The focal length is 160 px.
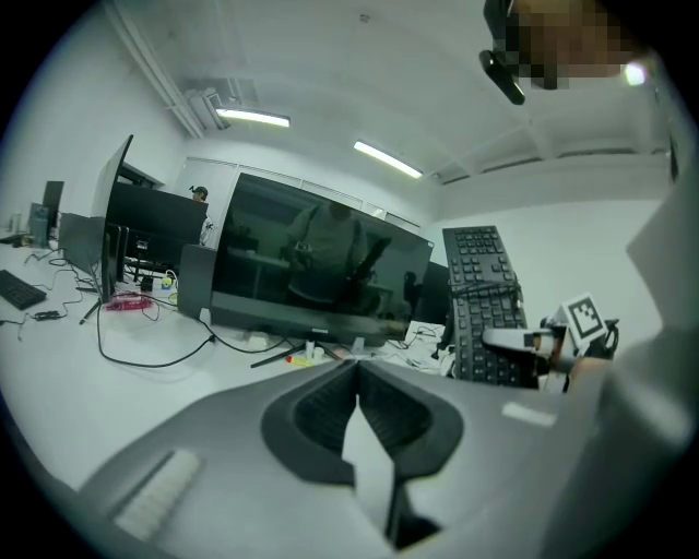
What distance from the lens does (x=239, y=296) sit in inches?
14.57

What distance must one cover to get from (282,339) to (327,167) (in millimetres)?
3134

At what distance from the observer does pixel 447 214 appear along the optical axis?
10.403ft

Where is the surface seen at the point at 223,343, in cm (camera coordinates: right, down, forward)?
(-37.3, 18.6, 38.7)

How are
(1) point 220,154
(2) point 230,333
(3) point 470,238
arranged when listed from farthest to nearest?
1. (1) point 220,154
2. (2) point 230,333
3. (3) point 470,238

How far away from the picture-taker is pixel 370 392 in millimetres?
91

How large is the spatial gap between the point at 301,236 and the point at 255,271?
0.480 ft

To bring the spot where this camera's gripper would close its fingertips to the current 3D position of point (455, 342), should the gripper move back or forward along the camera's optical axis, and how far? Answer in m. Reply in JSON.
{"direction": "forward", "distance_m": 0.112}

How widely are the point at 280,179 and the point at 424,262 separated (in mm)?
2981

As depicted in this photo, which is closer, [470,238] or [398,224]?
[470,238]

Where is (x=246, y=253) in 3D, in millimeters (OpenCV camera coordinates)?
(-259, -62, 359)

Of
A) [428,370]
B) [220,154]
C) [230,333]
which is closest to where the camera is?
[230,333]

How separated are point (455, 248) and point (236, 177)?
3405 mm

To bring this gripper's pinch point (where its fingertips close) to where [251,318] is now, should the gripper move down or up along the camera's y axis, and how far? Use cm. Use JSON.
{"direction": "down", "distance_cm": 5.0}

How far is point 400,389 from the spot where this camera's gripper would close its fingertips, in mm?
44

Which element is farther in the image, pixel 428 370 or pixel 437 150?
pixel 437 150

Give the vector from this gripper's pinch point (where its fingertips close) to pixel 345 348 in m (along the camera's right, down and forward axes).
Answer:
(-0.033, 0.204, 0.470)

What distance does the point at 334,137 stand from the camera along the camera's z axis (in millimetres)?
2605

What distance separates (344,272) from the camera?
0.446m

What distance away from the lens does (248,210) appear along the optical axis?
34.3 cm

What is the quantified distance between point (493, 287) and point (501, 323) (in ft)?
0.208

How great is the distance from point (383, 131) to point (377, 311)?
10.559 feet

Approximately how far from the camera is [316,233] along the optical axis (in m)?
0.405

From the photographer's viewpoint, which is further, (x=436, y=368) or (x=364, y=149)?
(x=364, y=149)

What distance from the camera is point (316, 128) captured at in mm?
2461

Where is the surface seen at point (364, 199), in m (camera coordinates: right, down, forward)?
(0.223, -1.528, 2.961)

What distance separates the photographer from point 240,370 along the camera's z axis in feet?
1.052
